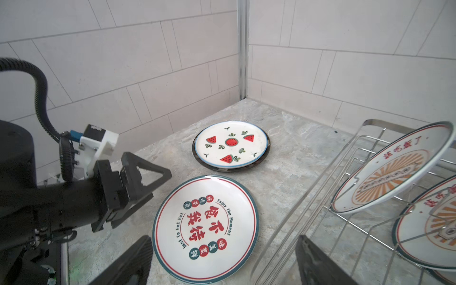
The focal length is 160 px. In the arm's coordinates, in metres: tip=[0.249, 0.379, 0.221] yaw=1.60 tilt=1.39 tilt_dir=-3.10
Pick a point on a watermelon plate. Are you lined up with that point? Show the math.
Watermelon plate: pixel (230, 144)
Where the gripper would land if it went straight down: below the image
Error right in the image ≈ 0.023 m
Error up in the image ≈ 0.341 m
Image right, in the arm's axes = (cos(yaw), sin(yaw)) = (cos(1.60), sin(1.60)) = (-0.029, 1.000)
Image up, in the arm's axes = (-sin(yaw), cos(yaw)) = (-1.000, -0.029)
Move = error right * image right + error up * image up = 0.023 * (-0.029, 1.000) + 0.341 * (-1.000, -0.029) = (-0.342, 0.013) m
New position = tip + move = (0.249, 0.379) + (-0.342, 0.013) = (-0.093, 0.392) m
Distance to move = sqrt((-0.342)^2 + 0.013^2) = 0.342 m
Lined up (within 0.02 m)? 0.342 >= 0.02, so no
